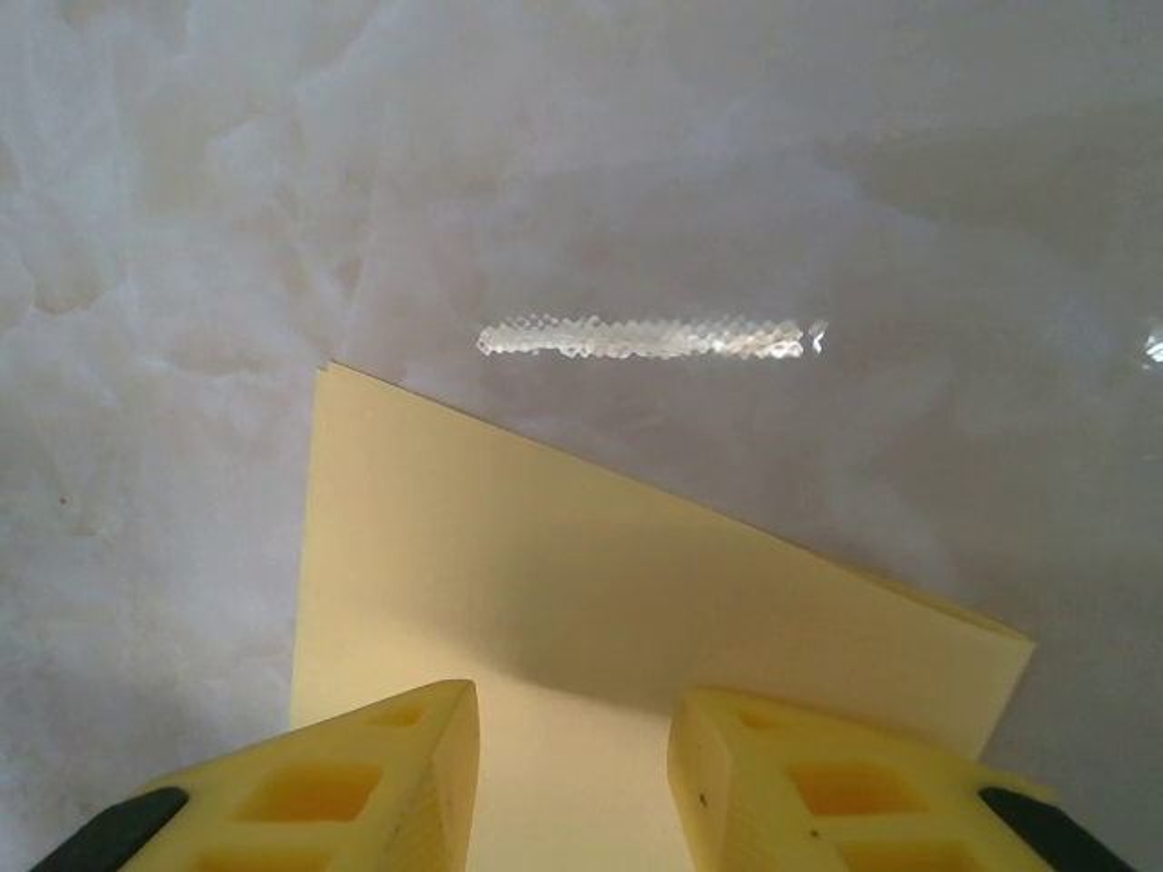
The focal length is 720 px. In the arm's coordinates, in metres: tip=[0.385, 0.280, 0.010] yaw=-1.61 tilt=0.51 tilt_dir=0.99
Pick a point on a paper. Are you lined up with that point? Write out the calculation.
Paper: pixel (600, 564)
Where the gripper would land: (595, 703)
Error right in the picture ≈ 0.001 m
Error up in the picture ≈ 0.020 m
Picture right, in the arm's axes = (cos(yaw), sin(yaw)) = (cos(-1.61), sin(-1.61)) = (-0.039, -0.999)
Picture up, in the arm's axes = (-sin(yaw), cos(yaw)) = (0.999, -0.039)
Move = error right × picture right + error up × picture up = 0.001 × (-0.039, -0.999) + 0.020 × (0.999, -0.039) = (0.020, -0.002) m
Target = tip + move = (0.385, 0.280) + (0.020, -0.002) = (0.405, 0.278) m
Distance to move = √(0.020² + (-0.002)²) = 0.02010 m
Lined up (within 0.02 m)? 0.02010 ≥ 0.02, so no
